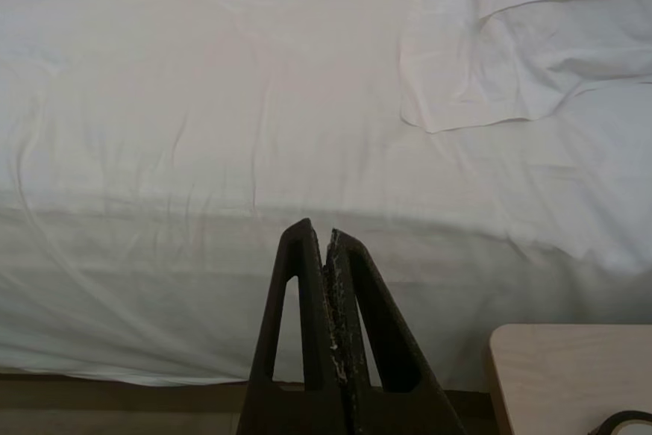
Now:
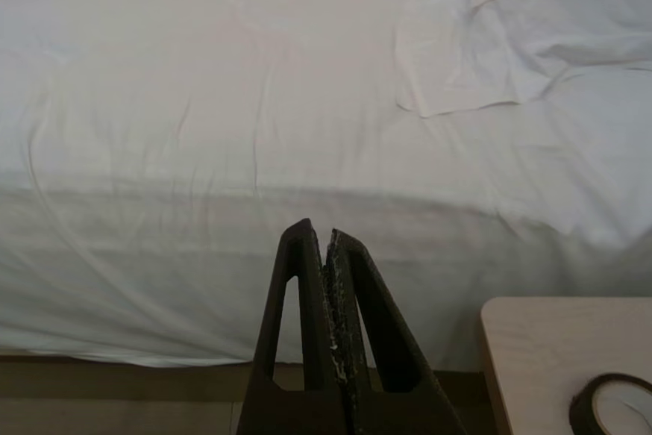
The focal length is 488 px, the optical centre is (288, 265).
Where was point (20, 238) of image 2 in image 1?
[8, 258]
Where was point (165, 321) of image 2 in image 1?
[161, 341]
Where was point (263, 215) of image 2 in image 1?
[262, 236]
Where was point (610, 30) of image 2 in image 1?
[626, 43]
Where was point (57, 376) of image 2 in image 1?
[51, 387]
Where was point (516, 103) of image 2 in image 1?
[527, 119]
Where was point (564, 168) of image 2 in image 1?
[577, 188]
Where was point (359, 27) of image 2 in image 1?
[363, 38]
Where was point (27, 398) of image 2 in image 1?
[21, 410]
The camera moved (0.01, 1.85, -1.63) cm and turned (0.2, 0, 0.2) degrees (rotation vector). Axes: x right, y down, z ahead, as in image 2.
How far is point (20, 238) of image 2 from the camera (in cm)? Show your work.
Match in image 1: (8, 258)
Lens distortion: small
Without the rotation = (8, 258) rotated by (-0.2, 0, -0.2) degrees = (8, 261)
Shift in y = 261 - 238 = 23 px
Pixels from centre = 261 - 265 = -4 px
Depth = (focal length * move down - pixels from centre * move ahead) / shift = (488 * 1.85 - (-4) * (-1.63)) / 23 = (902.8 - 6.52) / 23 = 896.28 / 23 = 39.0 cm
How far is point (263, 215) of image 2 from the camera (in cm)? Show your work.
Match in image 1: (262, 236)
Lens distortion: small
Without the rotation = (262, 236) rotated by (-0.2, 0, -0.2) degrees = (262, 238)
Shift in y = 238 - 215 = 23 px
Pixels from centre = 238 - 265 = -27 px
Depth = (focal length * move down - pixels from centre * move ahead) / shift = (488 * 1.85 - (-27) * (-1.63)) / 23 = (902.8 - 44.01) / 23 = 858.79 / 23 = 37.3 cm
